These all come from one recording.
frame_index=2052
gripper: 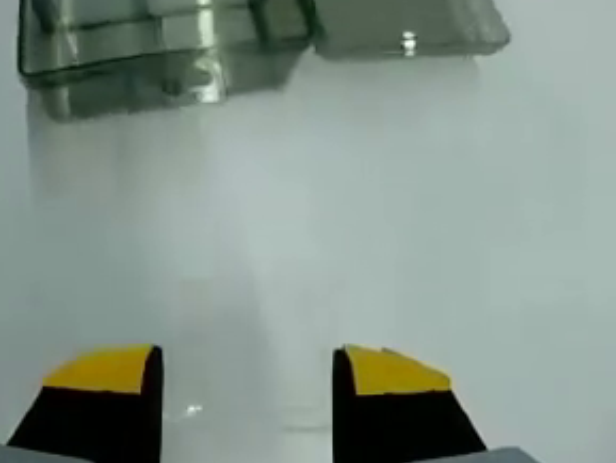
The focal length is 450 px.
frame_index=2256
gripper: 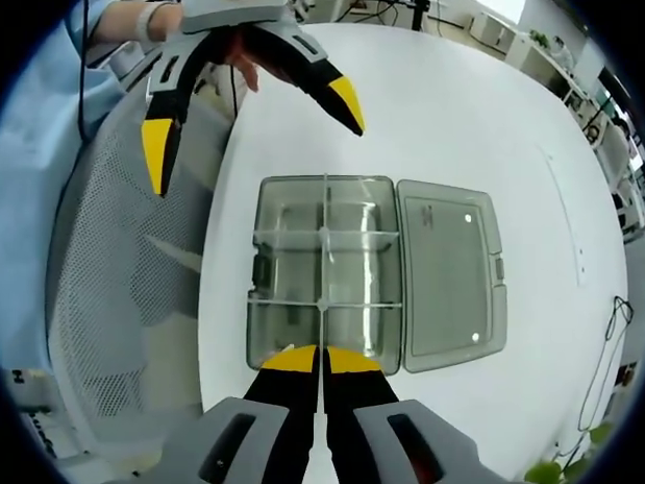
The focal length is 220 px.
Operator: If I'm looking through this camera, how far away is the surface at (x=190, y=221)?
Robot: 23.8 centimetres
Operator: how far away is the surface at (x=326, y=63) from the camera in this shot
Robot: 12.7 centimetres
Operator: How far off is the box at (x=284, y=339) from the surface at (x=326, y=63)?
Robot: 23.6 centimetres
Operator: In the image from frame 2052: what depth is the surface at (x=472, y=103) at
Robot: 23.2 centimetres
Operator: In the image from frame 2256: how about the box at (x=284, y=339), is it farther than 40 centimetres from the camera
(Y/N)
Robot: N
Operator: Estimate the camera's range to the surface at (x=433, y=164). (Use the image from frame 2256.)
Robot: 23.2 centimetres
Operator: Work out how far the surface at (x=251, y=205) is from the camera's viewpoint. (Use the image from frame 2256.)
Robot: 23.0 centimetres
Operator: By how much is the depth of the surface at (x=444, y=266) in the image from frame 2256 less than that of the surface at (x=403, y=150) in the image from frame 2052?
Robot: 4.2 centimetres
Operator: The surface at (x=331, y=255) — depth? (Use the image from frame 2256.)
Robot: 20.6 centimetres
